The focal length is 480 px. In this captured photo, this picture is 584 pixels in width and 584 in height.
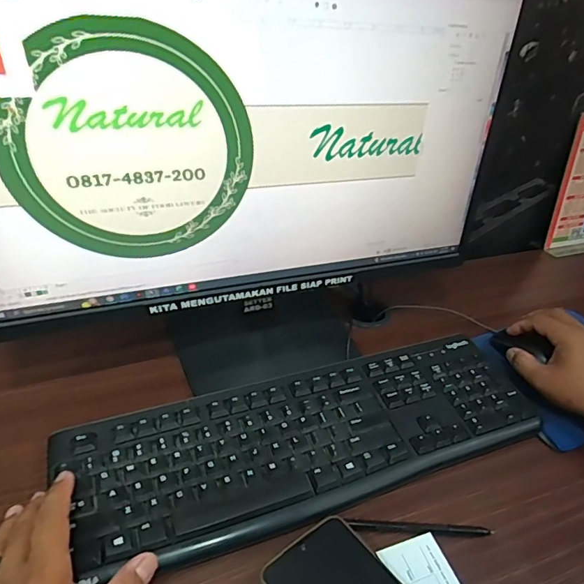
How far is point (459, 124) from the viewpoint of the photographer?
0.486 m

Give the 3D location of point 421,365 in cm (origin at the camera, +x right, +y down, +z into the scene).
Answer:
(14.2, 8.0, 50.7)

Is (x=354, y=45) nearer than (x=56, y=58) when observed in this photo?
No

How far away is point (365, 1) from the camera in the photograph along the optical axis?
1.323 feet

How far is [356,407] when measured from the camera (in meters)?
0.457

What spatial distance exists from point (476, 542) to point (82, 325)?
1.427 feet

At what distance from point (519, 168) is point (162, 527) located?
2.231 feet

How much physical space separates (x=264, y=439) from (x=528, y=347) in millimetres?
315

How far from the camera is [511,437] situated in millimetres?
438

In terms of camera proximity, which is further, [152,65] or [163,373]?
[163,373]

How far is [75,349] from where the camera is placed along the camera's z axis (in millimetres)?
530

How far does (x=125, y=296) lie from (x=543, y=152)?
2.061 feet

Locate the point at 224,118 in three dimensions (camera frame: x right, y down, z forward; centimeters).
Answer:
(-5.2, -13.7, 41.4)

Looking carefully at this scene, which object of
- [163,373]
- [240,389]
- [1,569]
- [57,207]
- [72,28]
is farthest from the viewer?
[163,373]

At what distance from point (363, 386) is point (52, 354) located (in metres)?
0.321

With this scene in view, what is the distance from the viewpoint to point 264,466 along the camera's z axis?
403 mm

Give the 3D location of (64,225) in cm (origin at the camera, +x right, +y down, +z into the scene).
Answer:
(-18.0, -5.1, 41.8)

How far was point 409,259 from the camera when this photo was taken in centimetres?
55.9

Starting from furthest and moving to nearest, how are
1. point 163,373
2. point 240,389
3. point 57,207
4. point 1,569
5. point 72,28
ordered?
point 163,373 → point 240,389 → point 57,207 → point 72,28 → point 1,569

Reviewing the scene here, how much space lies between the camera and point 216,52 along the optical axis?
0.390m

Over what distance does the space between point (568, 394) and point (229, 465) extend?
0.336 m

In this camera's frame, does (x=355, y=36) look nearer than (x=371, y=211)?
Yes

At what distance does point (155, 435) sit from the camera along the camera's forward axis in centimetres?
42.8
